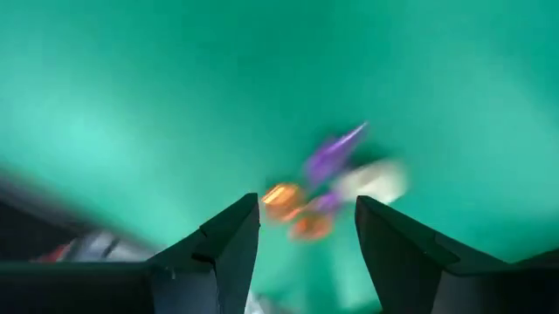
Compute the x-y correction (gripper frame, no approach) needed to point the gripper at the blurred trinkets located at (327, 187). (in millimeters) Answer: The in-plane displacement from the gripper axis to the blurred trinkets located at (327, 187) amounts to 16 mm to the right and 20 mm down.
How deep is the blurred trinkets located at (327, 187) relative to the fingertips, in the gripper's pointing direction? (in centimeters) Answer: The approach-axis offset between the TCP and the blurred trinkets located at (327, 187) is 5.7 cm.
